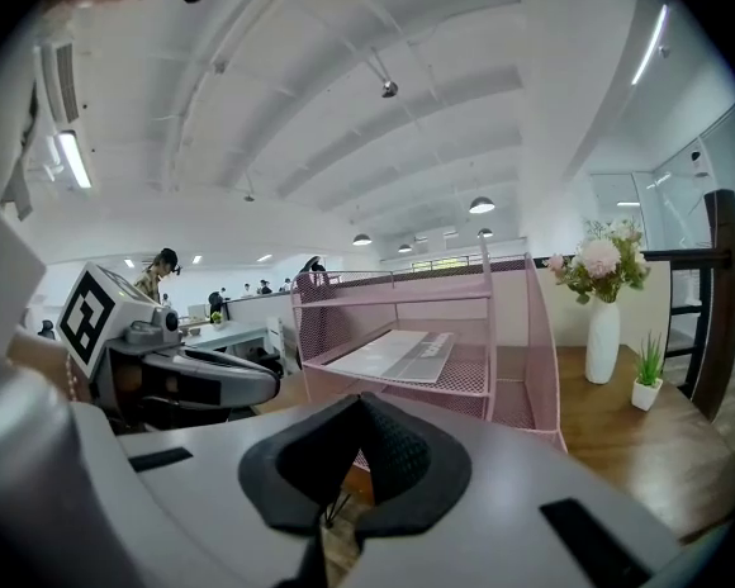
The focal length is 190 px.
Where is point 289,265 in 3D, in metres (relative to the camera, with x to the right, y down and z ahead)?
(-2.405, -0.890, 5.630)

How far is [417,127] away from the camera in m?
2.635

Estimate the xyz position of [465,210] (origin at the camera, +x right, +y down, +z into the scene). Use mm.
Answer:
(2865, -2426, 5015)

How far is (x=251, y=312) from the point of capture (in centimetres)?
174.6

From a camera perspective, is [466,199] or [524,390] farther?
[466,199]

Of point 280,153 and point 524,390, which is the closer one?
point 524,390

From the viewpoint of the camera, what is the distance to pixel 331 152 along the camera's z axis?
3.214m

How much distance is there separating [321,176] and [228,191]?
2161mm

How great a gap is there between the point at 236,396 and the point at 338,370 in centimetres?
11.4

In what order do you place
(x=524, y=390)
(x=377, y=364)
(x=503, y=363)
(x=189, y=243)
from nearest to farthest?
(x=377, y=364), (x=524, y=390), (x=503, y=363), (x=189, y=243)

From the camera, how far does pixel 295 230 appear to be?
5046 millimetres

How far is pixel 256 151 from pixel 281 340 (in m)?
3.241

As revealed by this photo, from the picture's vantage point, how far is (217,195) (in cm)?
343.7

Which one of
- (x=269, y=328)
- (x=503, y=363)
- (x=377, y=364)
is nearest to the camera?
(x=377, y=364)

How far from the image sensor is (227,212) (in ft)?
12.581

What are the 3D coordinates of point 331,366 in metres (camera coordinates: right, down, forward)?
(-0.042, 0.085, 0.213)

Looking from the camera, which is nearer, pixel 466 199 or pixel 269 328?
pixel 269 328

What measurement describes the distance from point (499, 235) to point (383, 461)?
6402 mm

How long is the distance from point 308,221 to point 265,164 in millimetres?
2187

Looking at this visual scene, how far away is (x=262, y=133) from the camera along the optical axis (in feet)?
7.494

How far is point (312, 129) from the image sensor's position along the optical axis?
100.40 inches

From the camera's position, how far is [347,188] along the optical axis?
444.8 centimetres

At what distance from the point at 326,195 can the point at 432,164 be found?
2.717 meters
